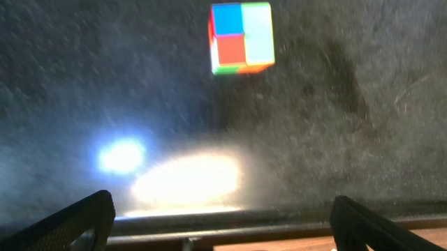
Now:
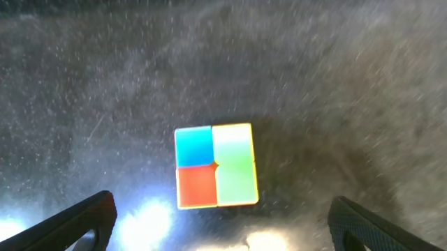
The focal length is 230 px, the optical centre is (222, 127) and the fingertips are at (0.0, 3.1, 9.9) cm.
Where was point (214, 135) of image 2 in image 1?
[242, 10]
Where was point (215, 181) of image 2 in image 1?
[244, 46]
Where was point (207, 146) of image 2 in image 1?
[237, 19]
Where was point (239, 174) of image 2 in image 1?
[262, 41]
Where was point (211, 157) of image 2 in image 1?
[241, 28]
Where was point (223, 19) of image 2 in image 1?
out of view
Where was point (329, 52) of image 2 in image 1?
out of view
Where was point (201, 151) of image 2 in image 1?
[233, 23]
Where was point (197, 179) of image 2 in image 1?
[230, 45]
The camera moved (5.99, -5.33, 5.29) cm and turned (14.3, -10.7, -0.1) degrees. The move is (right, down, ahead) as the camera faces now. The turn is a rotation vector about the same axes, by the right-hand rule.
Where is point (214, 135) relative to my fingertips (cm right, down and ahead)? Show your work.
In image 1: (242, 10)
Lens distortion: small
With the camera's turn undone = (242, 10) rotated by (-14.3, 10.7, 0.1) degrees = (283, 73)
Disparity in x = 283 - 214 = 69 px
Pixels from centre = 283 - 222 = 61 px
Depth = (focal length * move right - pixels from centre * move ahead) / disparity = (230 * 5.99 - 61 * 5.29) / 69 = (1377.7 - 322.69) / 69 = 1055.01 / 69 = 15.3 cm
Right of the camera = (x - centre x) * depth / focal length = (214 - 222) * 15.3 / 230 = -0.5 cm
Down from the camera = (y - centre y) * depth / focal length = (135 - 127) * 15.3 / 230 = 0.5 cm
Offset = (right, down, depth) - fingertips = (-0.5, 0.5, 15.3) - (0.0, 3.1, 9.9) = (-0.5, -2.6, 5.4) cm
Is that point where the fingertips would close? no
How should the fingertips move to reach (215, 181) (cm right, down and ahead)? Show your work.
In image 1: (244, 46)
Lens distortion: small
With the camera's turn undone = (244, 46) rotated by (-14.3, 10.7, 0.1) degrees = (287, 105)
Disparity in y = 105 - 181 = -76 px
Pixels from centre = 105 - 127 = -22 px
Depth = (focal length * move down - pixels from centre * move ahead) / disparity = (230 * (-5.33) - (-22) * 5.29) / (-76) = (-1225.9 - (-116.38)) / (-76) = -1109.52 / (-76) = 14.6 cm
Right of the camera = (x - centre x) * depth / focal length = (215 - 222) * 14.6 / 230 = -0.4 cm
Down from the camera = (y - centre y) * depth / focal length = (181 - 127) * 14.6 / 230 = 3.4 cm
Offset = (right, down, depth) - fingertips = (-0.4, 3.4, 14.6) - (0.0, 3.1, 9.9) = (-0.4, 0.3, 4.7) cm
Is that point where the fingertips would close? no
